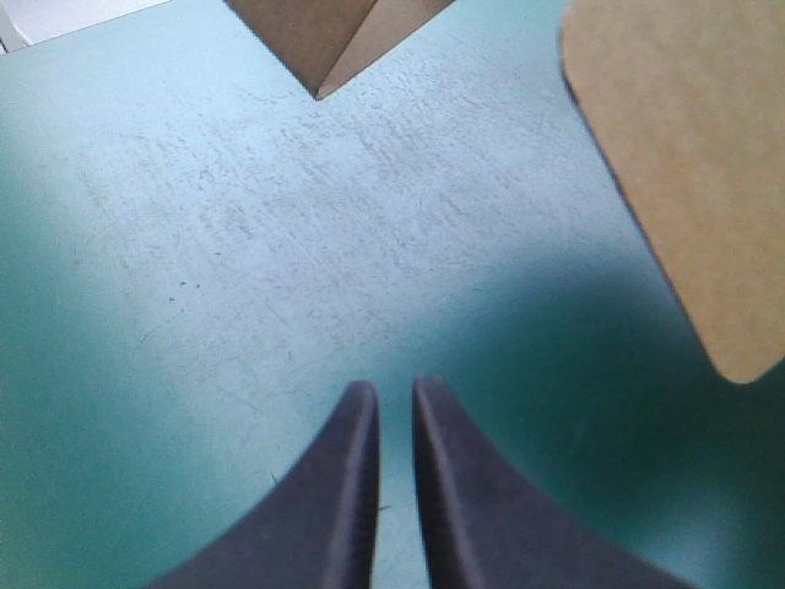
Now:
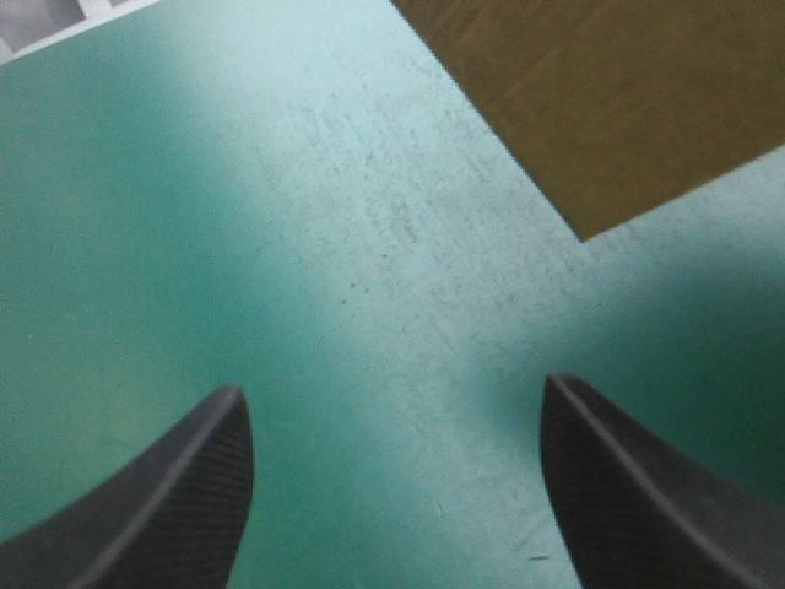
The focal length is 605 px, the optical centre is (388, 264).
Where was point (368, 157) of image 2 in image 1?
[203, 172]
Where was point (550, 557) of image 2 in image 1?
[393, 505]
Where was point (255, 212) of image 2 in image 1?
[77, 229]
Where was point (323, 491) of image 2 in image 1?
[140, 487]
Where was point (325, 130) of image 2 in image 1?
[158, 153]
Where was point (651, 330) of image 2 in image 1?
[479, 285]
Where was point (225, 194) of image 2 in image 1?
[44, 216]
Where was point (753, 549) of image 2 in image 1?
on the gripper
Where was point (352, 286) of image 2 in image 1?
[182, 284]
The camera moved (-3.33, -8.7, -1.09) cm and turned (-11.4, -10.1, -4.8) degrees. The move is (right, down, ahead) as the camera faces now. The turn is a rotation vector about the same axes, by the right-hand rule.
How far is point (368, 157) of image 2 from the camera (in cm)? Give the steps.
Same point in image 1: (203, 172)
Lens distortion: small
Without the rotation = (203, 172) rotated by (11.4, 10.1, 4.8) degrees = (322, 38)
Disparity in y = 38 - 157 = -119 px
Pixels from centre = 38 - 264 = -226 px
Depth = (focal length * move down - pixels from centre * move ahead) / disparity = (605 * (-8.7) - (-226) * (-1.09)) / (-119) = (-5263.5 - 246.34) / (-119) = -5509.84 / (-119) = 46.3 cm
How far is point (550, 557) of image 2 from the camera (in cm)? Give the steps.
Same point in image 1: (393, 505)
Lens distortion: small
Without the rotation = (393, 505) rotated by (11.4, 10.1, 4.8) degrees = (483, 380)
Disparity in y = 380 - 557 = -177 px
Pixels from centre = 380 - 264 = 116 px
Depth = (focal length * move down - pixels from centre * move ahead) / disparity = (605 * (-8.7) - 116 * (-1.09)) / (-177) = (-5263.5 - (-126.44)) / (-177) = -5137.06 / (-177) = 29.0 cm
